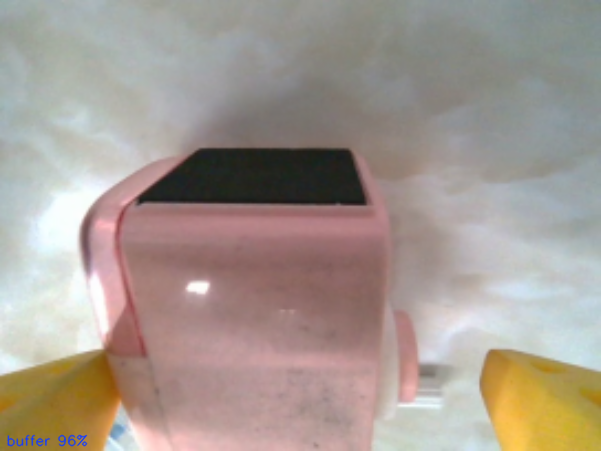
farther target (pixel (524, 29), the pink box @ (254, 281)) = pixel (524, 29)
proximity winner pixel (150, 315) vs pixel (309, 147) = pixel (150, 315)
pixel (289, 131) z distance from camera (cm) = 11.1
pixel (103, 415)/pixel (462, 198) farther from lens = pixel (462, 198)
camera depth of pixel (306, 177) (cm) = 8.4
